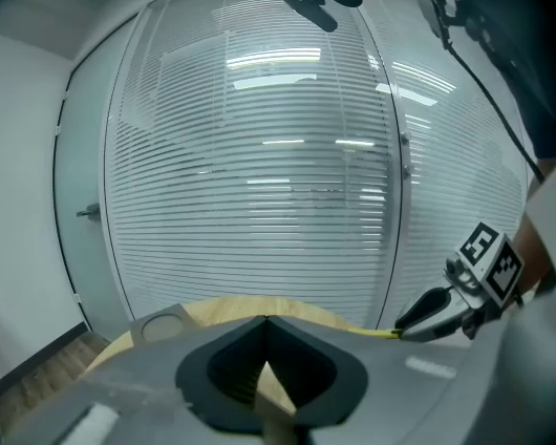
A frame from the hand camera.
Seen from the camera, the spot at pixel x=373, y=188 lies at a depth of 43cm.
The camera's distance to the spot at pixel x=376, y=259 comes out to 46cm.
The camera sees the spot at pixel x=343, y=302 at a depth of 48cm.
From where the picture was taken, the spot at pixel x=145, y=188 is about 45cm away.
